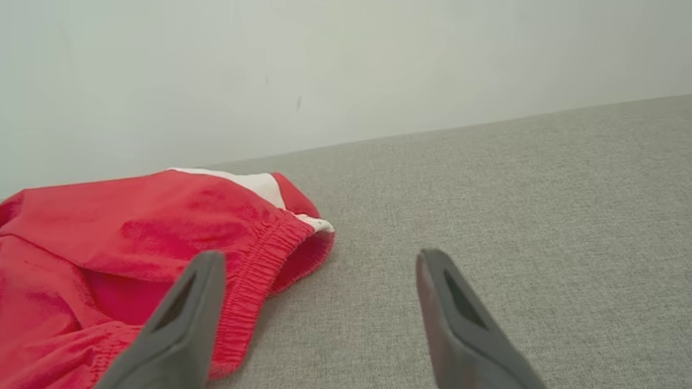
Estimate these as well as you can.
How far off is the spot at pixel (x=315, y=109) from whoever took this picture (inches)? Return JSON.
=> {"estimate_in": 23.2}
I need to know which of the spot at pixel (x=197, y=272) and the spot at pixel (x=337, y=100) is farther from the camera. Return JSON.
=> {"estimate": "spot at pixel (x=337, y=100)"}
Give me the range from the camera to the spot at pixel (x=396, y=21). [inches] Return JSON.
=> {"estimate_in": 21.2}
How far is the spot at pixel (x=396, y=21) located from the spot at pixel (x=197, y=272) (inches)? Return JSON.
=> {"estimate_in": 19.4}
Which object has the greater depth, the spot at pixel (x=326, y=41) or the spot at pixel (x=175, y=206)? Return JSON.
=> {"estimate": "spot at pixel (x=326, y=41)"}
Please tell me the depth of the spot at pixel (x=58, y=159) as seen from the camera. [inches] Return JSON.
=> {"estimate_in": 24.9}
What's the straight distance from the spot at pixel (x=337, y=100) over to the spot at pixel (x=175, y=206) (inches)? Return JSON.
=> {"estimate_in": 14.5}
